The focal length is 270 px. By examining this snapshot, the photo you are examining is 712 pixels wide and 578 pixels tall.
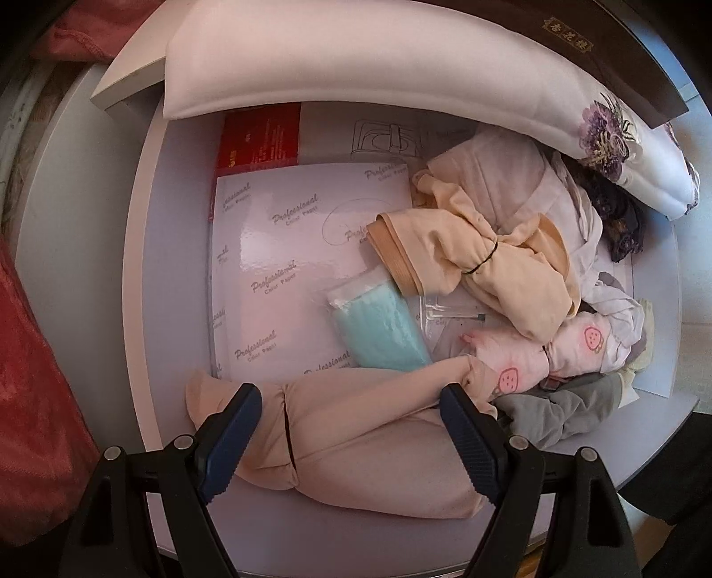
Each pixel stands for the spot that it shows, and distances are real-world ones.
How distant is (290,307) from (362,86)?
137 mm

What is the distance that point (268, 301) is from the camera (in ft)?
0.584

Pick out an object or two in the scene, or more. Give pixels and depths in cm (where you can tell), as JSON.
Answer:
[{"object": "tied cream garment", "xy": [467, 257], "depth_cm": 13.5}, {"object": "folded floral-print cloth", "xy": [400, 66]}, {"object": "white drawer", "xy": [173, 311], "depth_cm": 13.6}, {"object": "rolled beige garment", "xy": [356, 444], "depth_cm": 11.8}]

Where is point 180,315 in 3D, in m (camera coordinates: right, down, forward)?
(-0.104, 0.006, 0.143)

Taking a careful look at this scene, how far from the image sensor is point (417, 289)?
0.148 m

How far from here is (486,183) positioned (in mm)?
137

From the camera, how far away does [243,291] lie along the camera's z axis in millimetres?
178

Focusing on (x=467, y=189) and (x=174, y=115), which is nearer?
(x=174, y=115)

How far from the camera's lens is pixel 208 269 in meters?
0.177

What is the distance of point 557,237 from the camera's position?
0.132 m

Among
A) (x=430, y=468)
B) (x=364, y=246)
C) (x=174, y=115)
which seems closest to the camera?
(x=174, y=115)

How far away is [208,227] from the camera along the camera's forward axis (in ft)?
0.574

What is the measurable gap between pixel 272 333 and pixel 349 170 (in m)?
0.124

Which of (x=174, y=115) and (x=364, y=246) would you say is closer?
(x=174, y=115)

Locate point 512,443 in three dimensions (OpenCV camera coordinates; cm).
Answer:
(5.0, 4.3, 6.7)

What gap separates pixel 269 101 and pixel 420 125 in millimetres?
136

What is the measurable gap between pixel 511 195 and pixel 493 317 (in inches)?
3.16

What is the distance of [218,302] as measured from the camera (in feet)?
0.585
